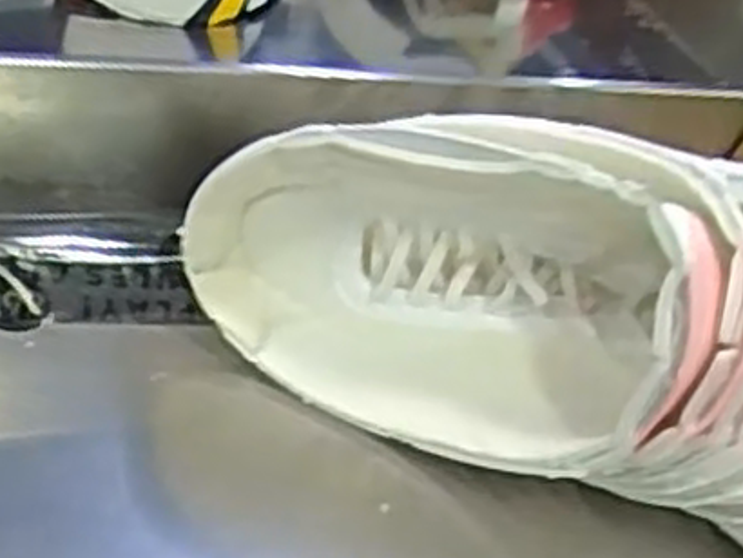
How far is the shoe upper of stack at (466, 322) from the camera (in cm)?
56.7
